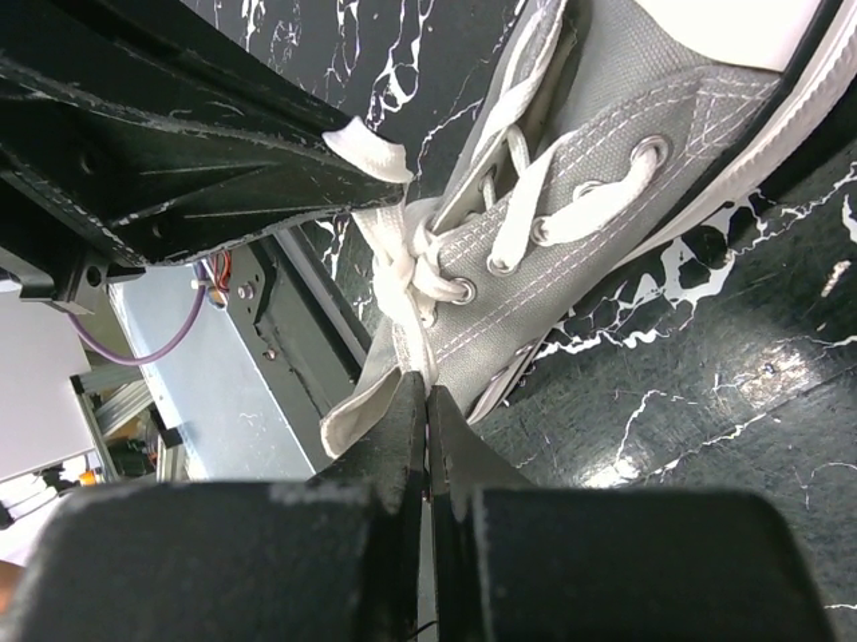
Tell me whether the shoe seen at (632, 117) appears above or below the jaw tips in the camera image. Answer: In the camera image, the shoe seen at (632, 117) is above the jaw tips.
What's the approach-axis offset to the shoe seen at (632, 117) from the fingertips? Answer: Moving straight along its axis, the tool tip reaches the level of the shoe seen at (632, 117) after 1.2 in.
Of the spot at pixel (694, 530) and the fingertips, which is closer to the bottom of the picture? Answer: The spot at pixel (694, 530) is closer to the bottom edge than the fingertips.
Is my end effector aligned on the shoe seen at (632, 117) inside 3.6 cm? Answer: nope
